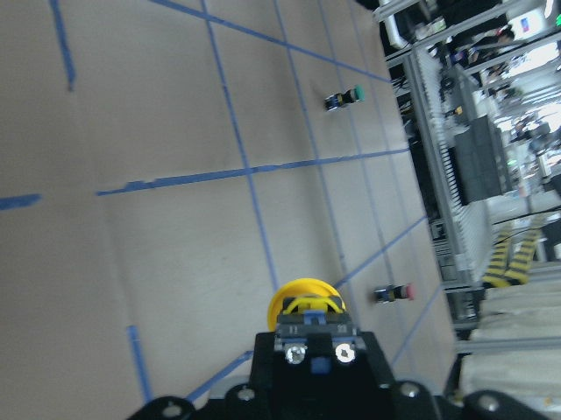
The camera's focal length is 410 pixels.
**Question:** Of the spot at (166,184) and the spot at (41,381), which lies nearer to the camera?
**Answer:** The spot at (41,381)

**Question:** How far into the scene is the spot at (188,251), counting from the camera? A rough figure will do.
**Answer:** Roughly 568 mm

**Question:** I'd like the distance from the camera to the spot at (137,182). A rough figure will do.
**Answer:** Roughly 499 mm

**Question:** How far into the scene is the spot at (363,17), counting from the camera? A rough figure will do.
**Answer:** Roughly 1411 mm

